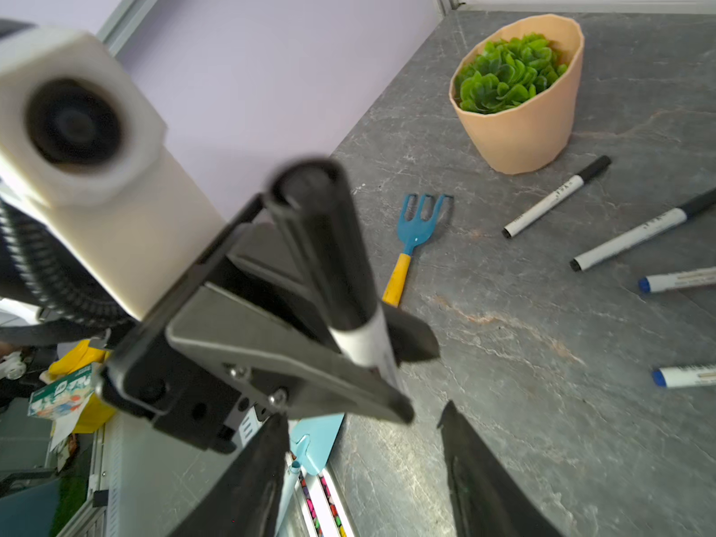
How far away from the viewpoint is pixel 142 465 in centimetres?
62.8

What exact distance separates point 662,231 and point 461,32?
0.53 m

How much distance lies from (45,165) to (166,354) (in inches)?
2.42

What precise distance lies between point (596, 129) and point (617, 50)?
0.413ft

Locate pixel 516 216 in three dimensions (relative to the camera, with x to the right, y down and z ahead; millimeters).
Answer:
(207, -64, 385)

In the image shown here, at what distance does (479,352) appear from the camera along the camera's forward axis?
0.35m

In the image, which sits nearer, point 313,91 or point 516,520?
point 516,520

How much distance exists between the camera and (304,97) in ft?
2.08

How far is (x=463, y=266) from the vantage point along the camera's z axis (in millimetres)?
400

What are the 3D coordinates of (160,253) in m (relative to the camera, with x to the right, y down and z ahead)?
(-0.074, -0.006, 0.115)

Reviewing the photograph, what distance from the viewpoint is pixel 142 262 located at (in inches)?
4.35

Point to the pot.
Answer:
(530, 130)

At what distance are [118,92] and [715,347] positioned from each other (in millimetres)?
410

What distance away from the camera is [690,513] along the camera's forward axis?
223 mm

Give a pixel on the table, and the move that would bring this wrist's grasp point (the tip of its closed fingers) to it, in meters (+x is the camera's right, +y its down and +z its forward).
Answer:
[534, 419], offset (0.174, 0.091, 0.201)

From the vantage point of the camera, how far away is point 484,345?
0.35 metres

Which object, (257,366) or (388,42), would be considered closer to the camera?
(257,366)

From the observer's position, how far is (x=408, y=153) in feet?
1.79

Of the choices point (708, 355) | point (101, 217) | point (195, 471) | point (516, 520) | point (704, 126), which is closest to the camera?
point (516, 520)
